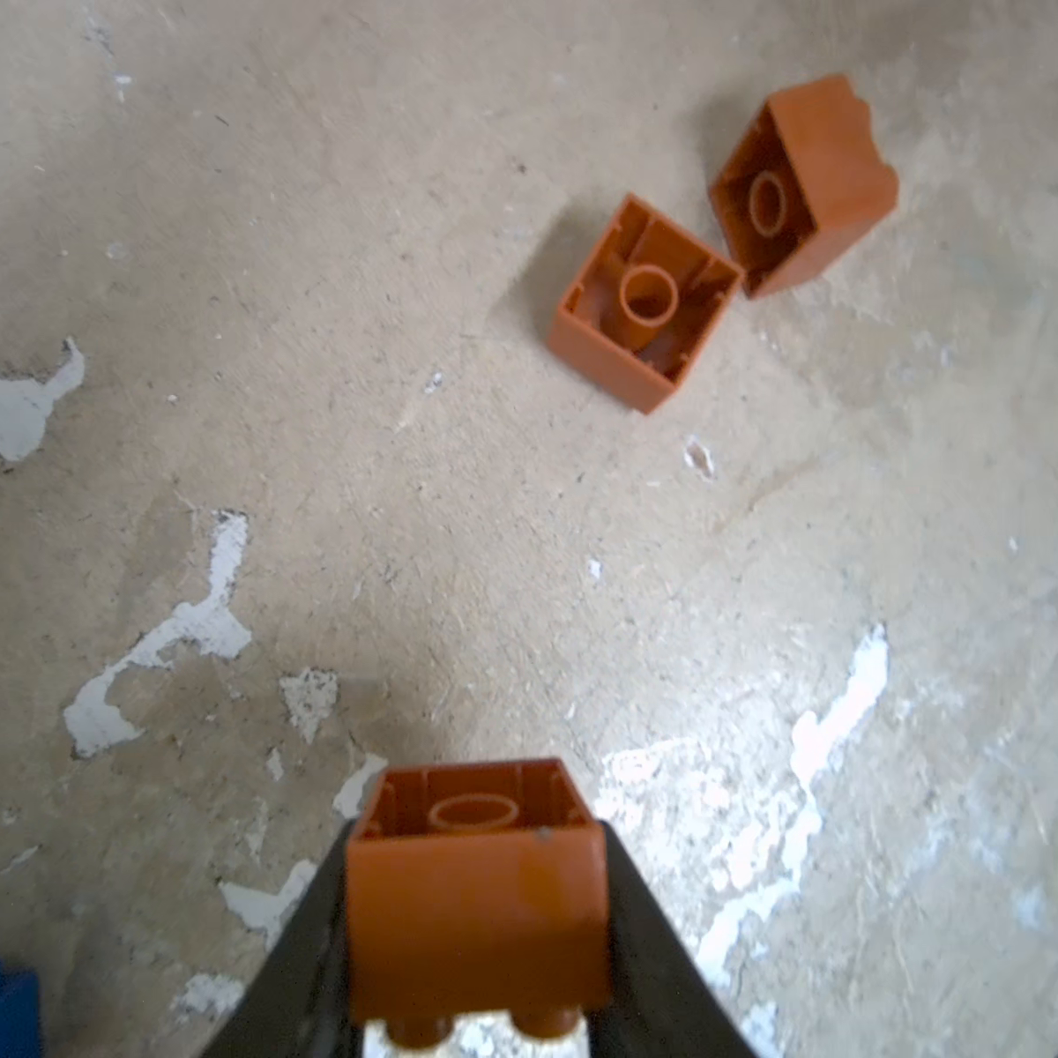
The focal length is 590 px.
### Need depth of the stud-up orange brick at 803,189 from the camera.
0.128 m

### Need depth of the orange lego brick at 474,853 from the camera.
0.070 m

### Not the length, the width: how wide is the orange lego brick at 474,853?
0.031 m

